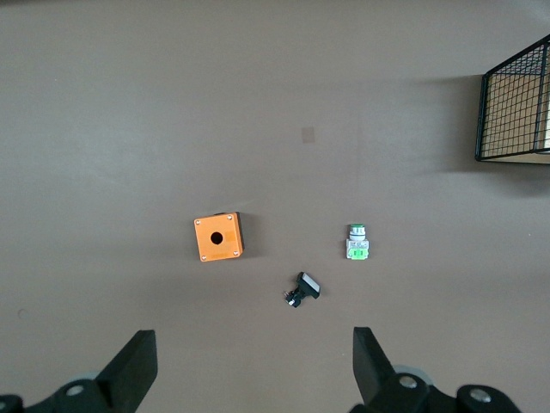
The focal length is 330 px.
If I'm looking through this camera, how far away is the spot at <308, 198>, in centimeters? Round it.
63

the depth at the spot at <103, 323>, in centimeters? Round it.
67

Checking: how far is the spot at <238, 280> from my camera right now, in centimeters? Round it.
65

is the spot at <145, 302> further away than 140 centimeters from cam
True or false?
False

Say how far the spot at <103, 323> is from the spot at <145, 302>. Report lengths in centimeters. Round it.
10

how far away is the spot at <47, 115> from the camera in this shot
Report lengths in centimeters. Round it.
64

